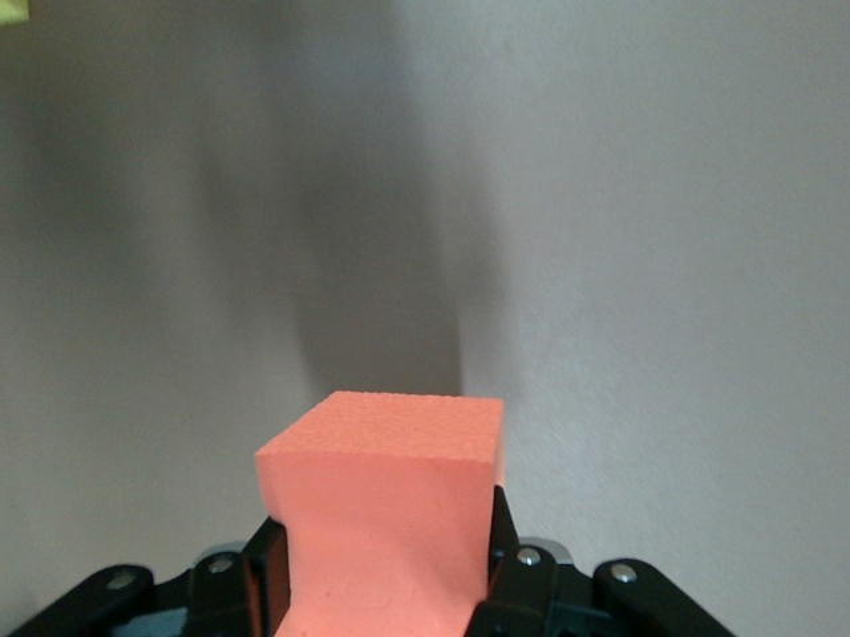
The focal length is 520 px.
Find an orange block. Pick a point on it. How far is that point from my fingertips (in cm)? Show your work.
Where the fingertips would meet: pixel (394, 507), depth ~ 16.4 cm
Orange block: pixel (379, 481), depth ~ 12.4 cm
Forward = object depth - fingertip depth = 12.4 - 16.4 = -4.0 cm
Right of the fingertips ~ -0.1 cm
Down from the fingertips ~ -2.1 cm
Straight-line distance = sqrt(forward**2 + right**2 + down**2) = sqrt((-4.0)**2 + (-0.1)**2 + (-2.1)**2) = 4.5 cm
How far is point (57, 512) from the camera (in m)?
0.269
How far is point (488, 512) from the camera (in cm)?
12.3
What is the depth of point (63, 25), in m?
0.251
